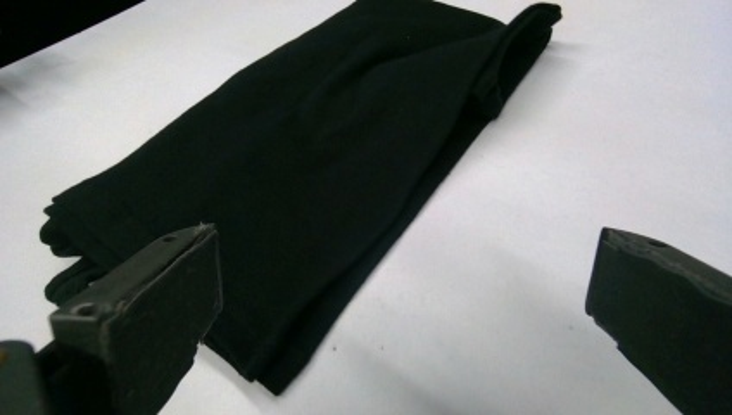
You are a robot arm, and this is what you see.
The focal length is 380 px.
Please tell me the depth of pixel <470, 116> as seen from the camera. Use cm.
23.0 centimeters
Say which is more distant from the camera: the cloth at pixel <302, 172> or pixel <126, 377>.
The cloth at pixel <302, 172>
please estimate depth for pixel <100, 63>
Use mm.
432 millimeters
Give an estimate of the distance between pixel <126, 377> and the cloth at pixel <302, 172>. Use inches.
7.1 inches
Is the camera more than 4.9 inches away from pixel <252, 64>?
Yep
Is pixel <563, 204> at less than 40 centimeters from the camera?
Yep
